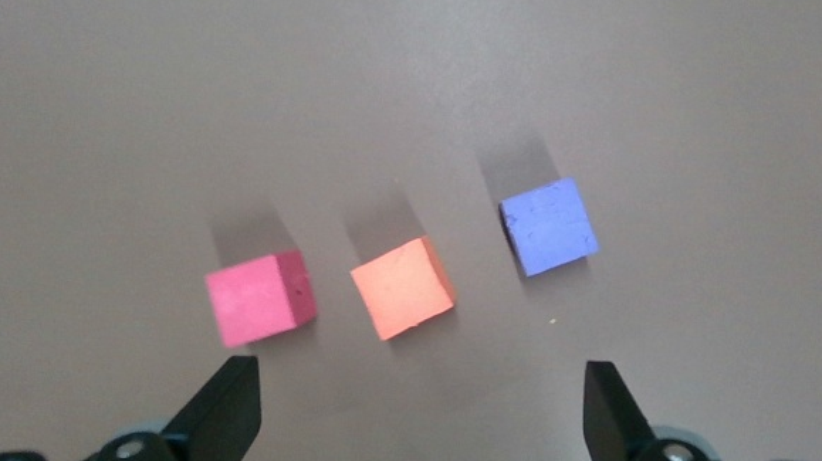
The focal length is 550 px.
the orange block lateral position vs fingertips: left: 3.3 cm
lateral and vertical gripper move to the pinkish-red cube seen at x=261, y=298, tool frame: left: 14.3 cm; down: 5.1 cm
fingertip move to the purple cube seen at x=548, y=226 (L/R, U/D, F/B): right: 8.0 cm; up: 0.6 cm; forward: 26.4 cm
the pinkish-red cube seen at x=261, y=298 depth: 43.1 cm
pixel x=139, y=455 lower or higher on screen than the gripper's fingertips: lower
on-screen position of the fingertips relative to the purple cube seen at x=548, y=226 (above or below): below
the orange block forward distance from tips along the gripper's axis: 26.1 cm
